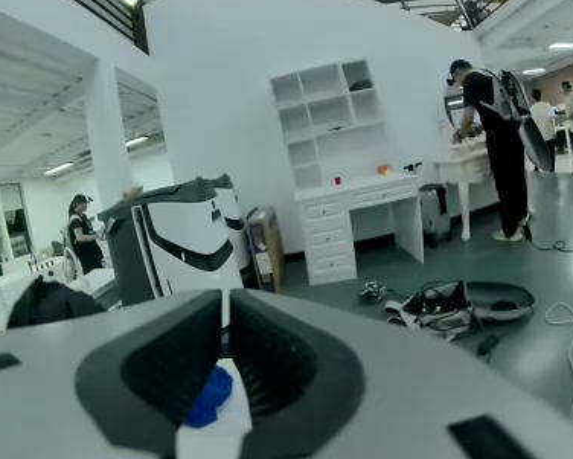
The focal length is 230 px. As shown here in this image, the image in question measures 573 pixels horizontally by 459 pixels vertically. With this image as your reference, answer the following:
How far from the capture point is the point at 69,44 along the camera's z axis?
843 mm

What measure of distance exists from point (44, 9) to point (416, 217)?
3.321 metres

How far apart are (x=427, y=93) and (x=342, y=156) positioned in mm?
1169

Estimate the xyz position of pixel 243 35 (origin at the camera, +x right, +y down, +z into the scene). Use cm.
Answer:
(-35.5, -205.3, 190.0)

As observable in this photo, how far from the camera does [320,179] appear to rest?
7.253 ft

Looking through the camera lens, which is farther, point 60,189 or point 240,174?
point 60,189

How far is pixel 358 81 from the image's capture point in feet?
6.363

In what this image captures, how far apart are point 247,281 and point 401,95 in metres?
2.294

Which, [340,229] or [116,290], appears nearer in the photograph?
[116,290]

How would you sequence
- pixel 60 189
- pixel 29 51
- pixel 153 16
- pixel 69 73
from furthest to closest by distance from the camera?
pixel 60 189 → pixel 153 16 → pixel 69 73 → pixel 29 51

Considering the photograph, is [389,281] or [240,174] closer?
[389,281]

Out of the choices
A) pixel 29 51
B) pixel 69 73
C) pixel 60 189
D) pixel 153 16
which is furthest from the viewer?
pixel 60 189

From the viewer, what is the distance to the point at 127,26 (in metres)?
1.648

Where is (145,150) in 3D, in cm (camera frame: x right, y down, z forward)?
(-311.0, -170.4, 427.0)

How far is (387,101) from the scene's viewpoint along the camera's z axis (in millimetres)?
2088

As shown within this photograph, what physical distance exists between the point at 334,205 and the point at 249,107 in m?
1.298

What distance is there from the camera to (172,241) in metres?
1.075

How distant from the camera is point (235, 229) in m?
1.897

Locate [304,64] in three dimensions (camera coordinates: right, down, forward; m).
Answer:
(0.262, -1.622, 1.995)

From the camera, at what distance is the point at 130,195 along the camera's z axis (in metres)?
1.143

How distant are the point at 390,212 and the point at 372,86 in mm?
1253

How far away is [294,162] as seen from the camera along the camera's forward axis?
215.9cm

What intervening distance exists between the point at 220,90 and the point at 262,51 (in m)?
0.632
